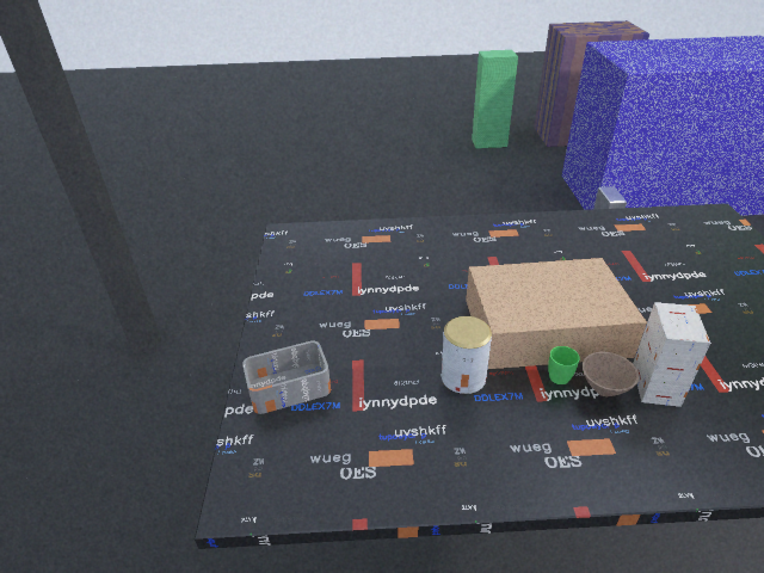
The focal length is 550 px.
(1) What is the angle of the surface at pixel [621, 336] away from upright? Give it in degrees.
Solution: About 0°
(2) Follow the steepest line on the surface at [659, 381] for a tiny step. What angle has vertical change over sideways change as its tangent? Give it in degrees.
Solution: About 90°
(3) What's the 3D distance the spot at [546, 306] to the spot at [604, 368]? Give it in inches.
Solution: About 5.4 inches
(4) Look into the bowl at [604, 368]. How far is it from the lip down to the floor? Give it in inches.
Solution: About 1.5 inches
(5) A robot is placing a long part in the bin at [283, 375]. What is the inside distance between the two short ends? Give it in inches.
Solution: About 4.7 inches
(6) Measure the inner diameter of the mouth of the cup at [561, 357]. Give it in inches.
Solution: About 1.7 inches
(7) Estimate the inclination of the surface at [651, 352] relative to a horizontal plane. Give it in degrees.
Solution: About 90°
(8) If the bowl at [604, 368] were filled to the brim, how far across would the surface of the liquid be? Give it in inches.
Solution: About 3.1 inches
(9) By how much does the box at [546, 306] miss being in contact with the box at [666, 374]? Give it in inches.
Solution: About 0.6 inches
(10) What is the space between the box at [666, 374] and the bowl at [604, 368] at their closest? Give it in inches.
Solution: About 0.5 inches
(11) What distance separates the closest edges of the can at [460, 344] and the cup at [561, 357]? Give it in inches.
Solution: About 3.9 inches
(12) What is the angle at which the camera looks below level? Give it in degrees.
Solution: About 38°
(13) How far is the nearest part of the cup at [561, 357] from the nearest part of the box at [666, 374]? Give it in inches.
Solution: About 4.0 inches
